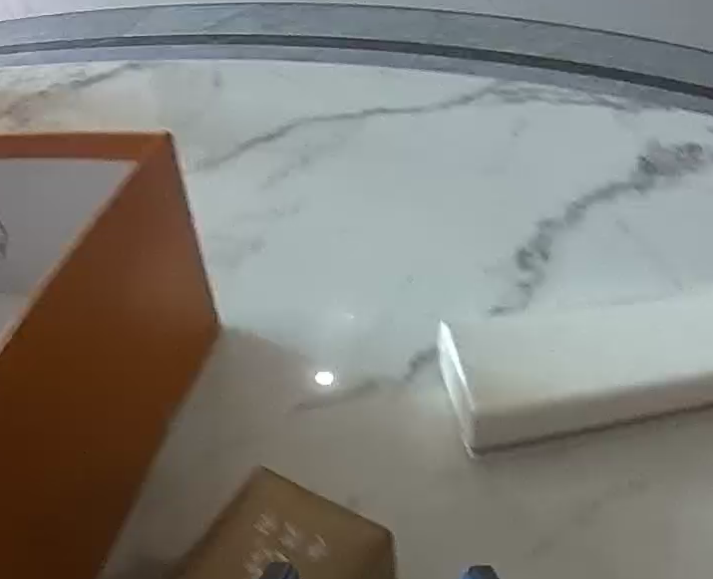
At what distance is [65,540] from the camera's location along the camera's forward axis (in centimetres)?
25.3

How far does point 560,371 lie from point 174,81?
1.442ft

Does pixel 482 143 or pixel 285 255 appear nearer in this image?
pixel 285 255

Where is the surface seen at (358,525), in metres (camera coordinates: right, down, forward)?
(0.000, 0.079, 0.243)

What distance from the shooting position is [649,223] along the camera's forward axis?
1.388 feet

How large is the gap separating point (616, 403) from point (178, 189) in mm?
208

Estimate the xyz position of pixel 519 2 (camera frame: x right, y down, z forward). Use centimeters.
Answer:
(36.0, -66.8, 160.3)

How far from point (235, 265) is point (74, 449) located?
7.01 inches

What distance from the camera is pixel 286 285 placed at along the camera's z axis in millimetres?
401

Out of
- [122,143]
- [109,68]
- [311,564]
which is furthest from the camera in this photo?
[109,68]

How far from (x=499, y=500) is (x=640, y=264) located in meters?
0.17

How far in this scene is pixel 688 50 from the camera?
151.5 cm

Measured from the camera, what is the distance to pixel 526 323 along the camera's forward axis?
32.7 centimetres

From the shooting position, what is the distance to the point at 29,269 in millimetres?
393

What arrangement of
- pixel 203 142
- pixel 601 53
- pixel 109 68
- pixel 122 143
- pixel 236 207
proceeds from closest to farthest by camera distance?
pixel 122 143
pixel 236 207
pixel 203 142
pixel 109 68
pixel 601 53

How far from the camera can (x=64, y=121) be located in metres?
0.58

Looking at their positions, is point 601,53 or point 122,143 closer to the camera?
point 122,143

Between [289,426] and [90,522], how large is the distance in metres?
0.10

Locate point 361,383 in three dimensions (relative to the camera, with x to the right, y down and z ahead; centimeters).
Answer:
(0.2, 4.3, 34.7)

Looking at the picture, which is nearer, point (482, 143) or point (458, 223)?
point (458, 223)

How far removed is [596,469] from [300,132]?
0.32 metres

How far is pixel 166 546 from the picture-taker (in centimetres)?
29.0

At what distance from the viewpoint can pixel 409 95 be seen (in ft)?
1.81
